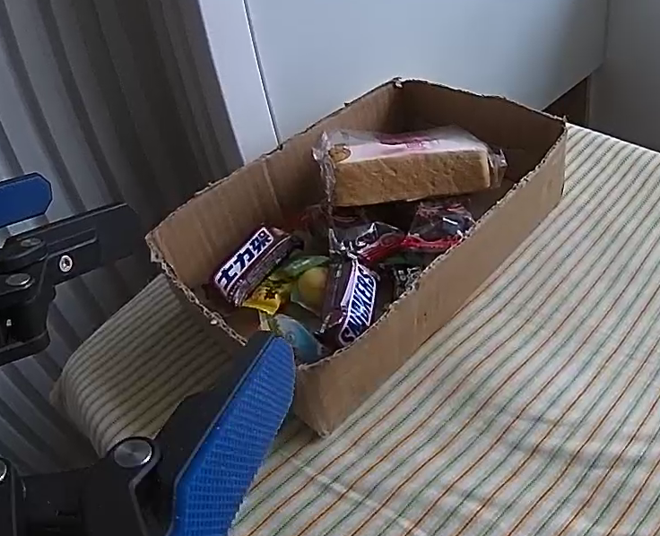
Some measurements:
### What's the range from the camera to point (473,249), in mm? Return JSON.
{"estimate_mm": 292}

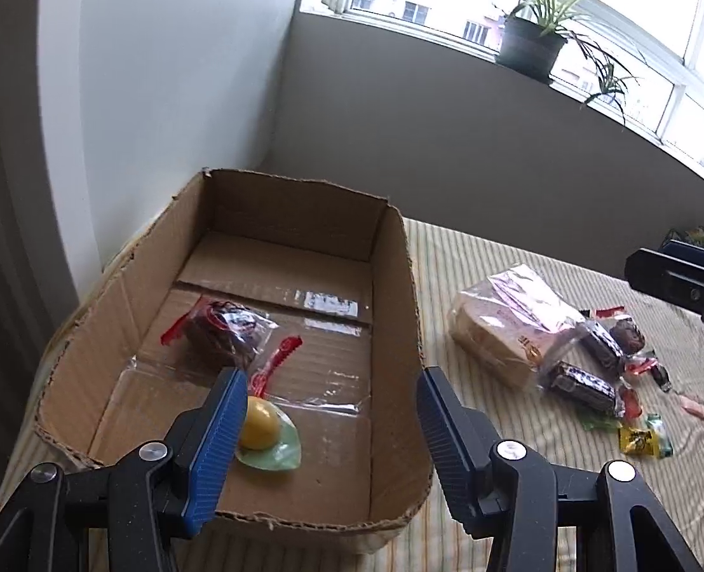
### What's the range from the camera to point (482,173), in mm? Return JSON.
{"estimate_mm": 802}

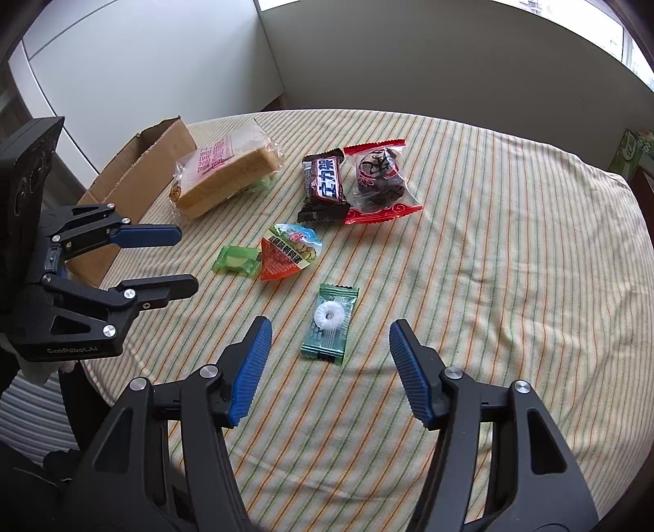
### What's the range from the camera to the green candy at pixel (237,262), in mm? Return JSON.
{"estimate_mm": 181}

